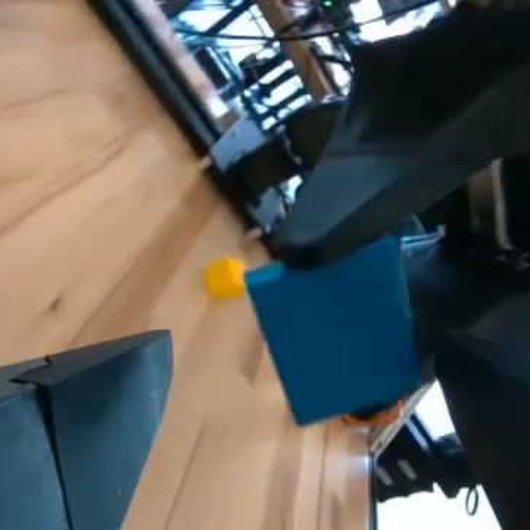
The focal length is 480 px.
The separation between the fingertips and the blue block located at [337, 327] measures 12 millimeters.
